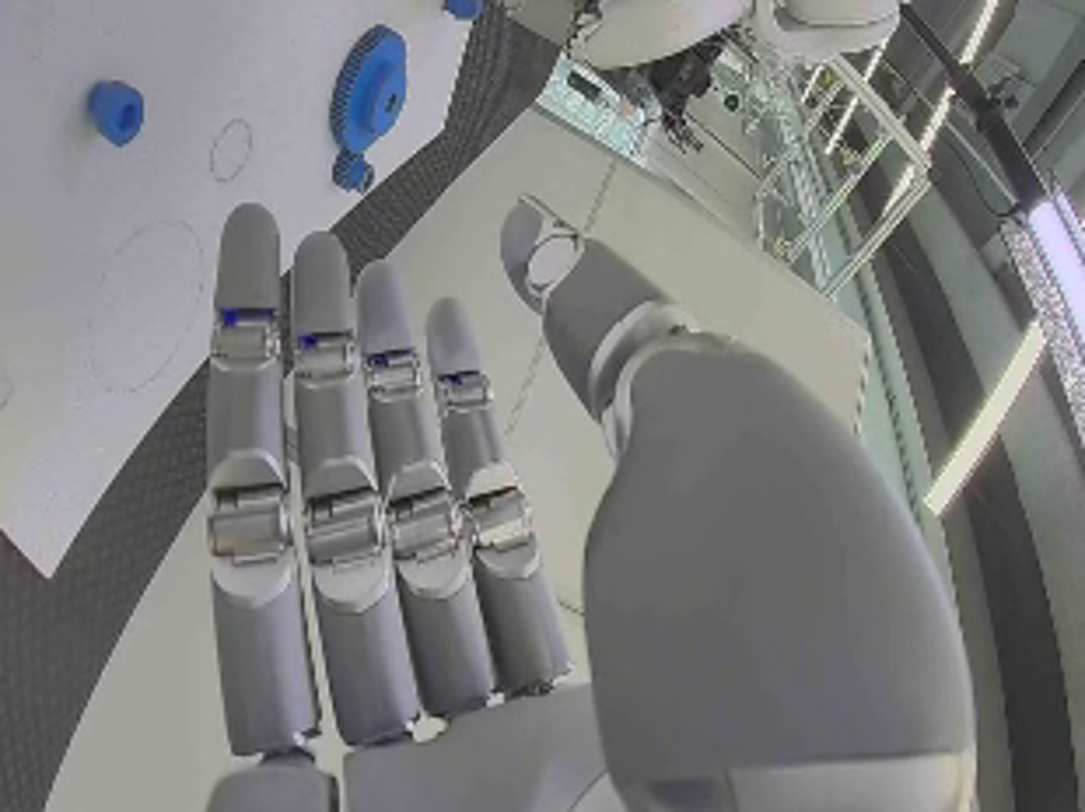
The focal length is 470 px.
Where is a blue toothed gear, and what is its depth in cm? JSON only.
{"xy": [372, 89], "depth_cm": 23.1}
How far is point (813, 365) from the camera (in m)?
1.475
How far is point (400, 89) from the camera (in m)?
0.252
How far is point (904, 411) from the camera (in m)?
2.101
